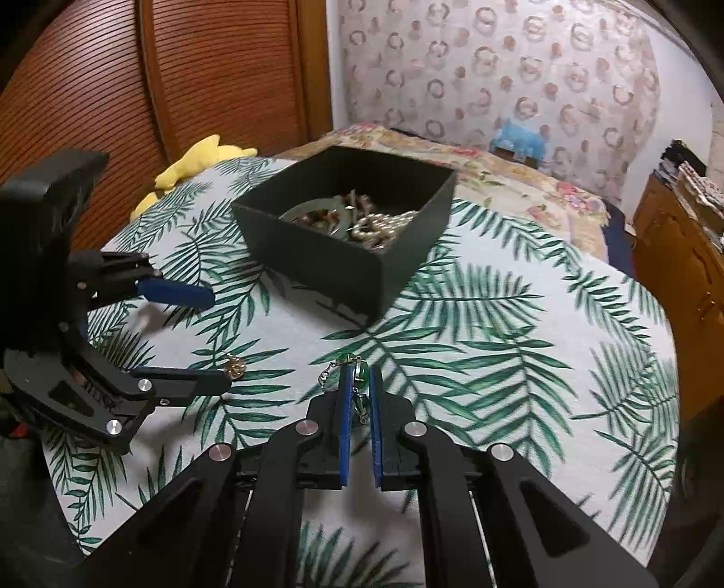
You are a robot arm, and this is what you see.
Input: What's the distance from my viewpoint to the point at (x=298, y=297)? Give it in mm. Tell me briefly.
Output: About 195 millimeters from the camera.
Input: Which of these two is further from the camera: the point at (x=479, y=92), the point at (x=412, y=337)? Tell me briefly.
Output: The point at (x=479, y=92) is further.
Input: Please compute the straight-line distance between the point at (x=298, y=297) and the point at (x=412, y=337). Give it in mm. Tell me briefly.
Output: Approximately 84 millimeters.
Input: Tell me which of the point at (x=212, y=168) and the point at (x=280, y=220) sits nearer to the lens. Tell me briefly.
Output: The point at (x=280, y=220) is closer.
Input: How far from the camera would you say the point at (x=553, y=200) is? Give it in mm. Tell me briefly.
Output: Around 864 millimeters.
Input: Quick one: depth of the point at (x=523, y=95)? Give it in mm. Tell me briefly.
Output: It's about 1186 millimeters away.
